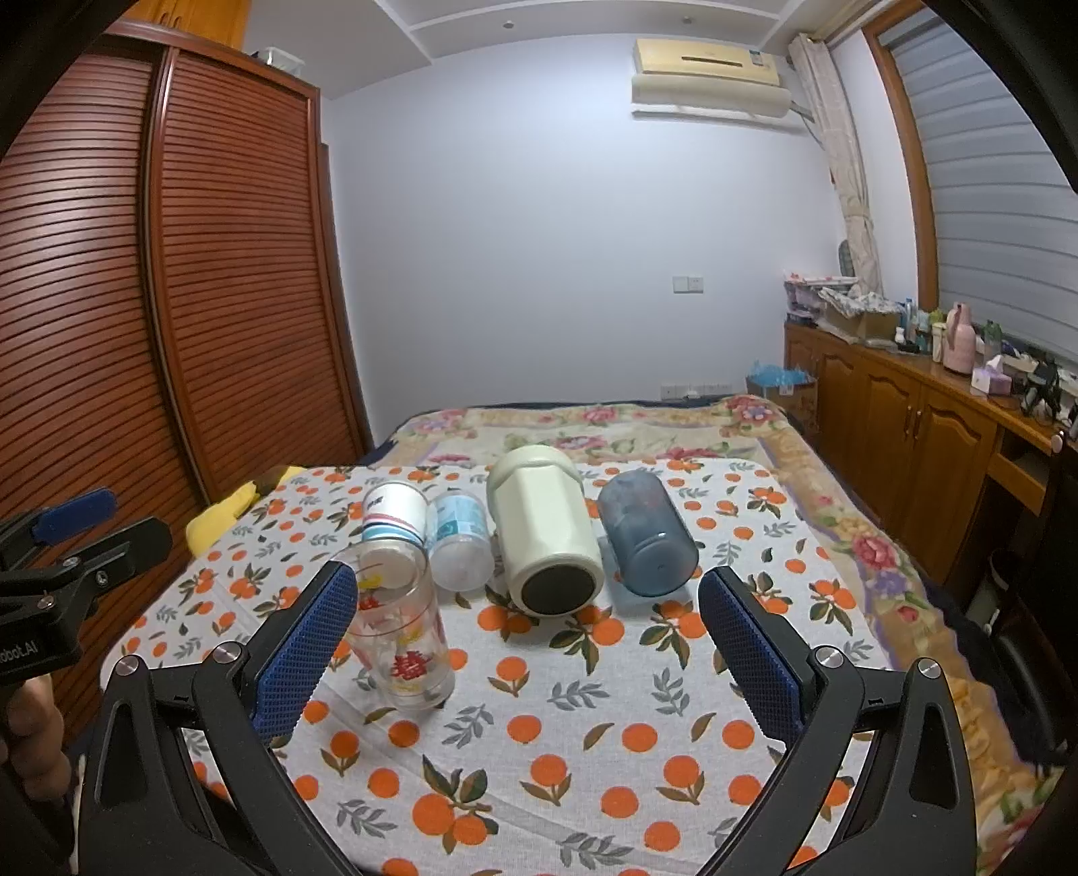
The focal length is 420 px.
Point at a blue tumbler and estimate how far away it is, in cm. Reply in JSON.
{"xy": [653, 546], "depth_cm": 28.4}
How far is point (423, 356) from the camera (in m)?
2.359
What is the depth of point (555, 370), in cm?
230.5
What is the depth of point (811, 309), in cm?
168.4
